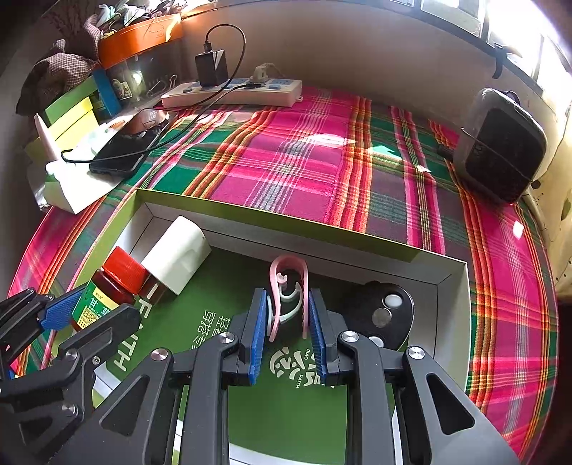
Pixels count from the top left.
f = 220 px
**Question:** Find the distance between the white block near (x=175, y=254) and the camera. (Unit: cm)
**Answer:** 11.3 centimetres.

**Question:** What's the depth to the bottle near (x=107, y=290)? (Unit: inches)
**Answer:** 3.4 inches.

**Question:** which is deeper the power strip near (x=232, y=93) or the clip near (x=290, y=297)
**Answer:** The power strip.

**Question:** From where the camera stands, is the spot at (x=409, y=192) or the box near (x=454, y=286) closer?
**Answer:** The box near (x=454, y=286).

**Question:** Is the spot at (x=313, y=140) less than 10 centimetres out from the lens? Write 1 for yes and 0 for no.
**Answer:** 0

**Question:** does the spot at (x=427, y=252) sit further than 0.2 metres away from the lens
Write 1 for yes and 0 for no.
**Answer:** 0

